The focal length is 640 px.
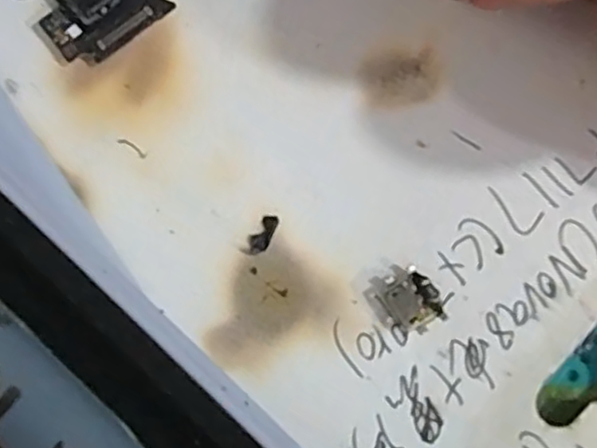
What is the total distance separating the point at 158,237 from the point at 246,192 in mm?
17

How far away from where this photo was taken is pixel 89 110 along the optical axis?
0.109m

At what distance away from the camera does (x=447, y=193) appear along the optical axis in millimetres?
111

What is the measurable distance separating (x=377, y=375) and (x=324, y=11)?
63 mm

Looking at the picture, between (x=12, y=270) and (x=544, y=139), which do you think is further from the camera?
(x=544, y=139)

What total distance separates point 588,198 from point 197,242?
0.207ft

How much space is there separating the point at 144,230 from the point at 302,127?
32mm

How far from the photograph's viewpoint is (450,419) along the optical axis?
0.340 ft

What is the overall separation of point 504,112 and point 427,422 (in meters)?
0.053

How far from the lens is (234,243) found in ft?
0.353

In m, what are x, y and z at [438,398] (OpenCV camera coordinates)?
(0.022, 0.028, 0.104)

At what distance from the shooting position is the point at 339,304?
10.7 centimetres

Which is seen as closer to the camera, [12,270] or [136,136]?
[12,270]

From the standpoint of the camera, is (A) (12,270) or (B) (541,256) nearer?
(A) (12,270)

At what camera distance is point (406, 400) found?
0.342 feet

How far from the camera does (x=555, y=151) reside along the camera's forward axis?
11.4cm

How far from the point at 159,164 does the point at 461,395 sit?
0.062 m

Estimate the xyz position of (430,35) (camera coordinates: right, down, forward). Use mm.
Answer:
(22, -32, 117)

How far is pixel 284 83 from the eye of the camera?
113 millimetres

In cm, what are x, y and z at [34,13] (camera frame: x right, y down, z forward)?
(-4.8, -3.8, 11.1)

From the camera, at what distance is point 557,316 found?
0.107 m
